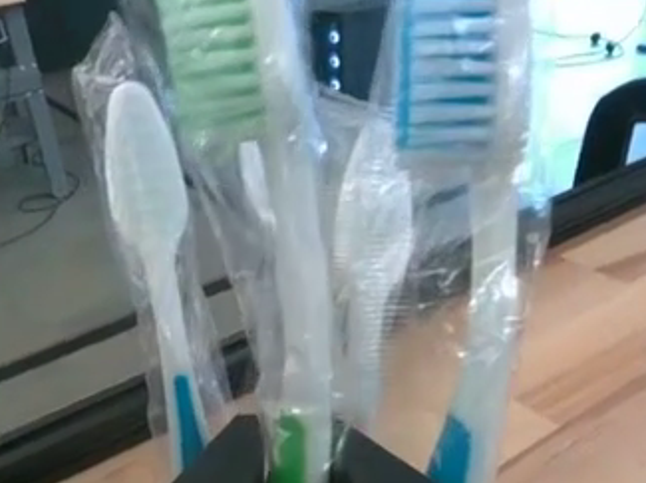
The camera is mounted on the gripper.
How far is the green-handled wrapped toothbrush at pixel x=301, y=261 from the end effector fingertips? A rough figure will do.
The green-handled wrapped toothbrush at pixel x=301, y=261 lies roughly 4 centimetres from the fingertips.
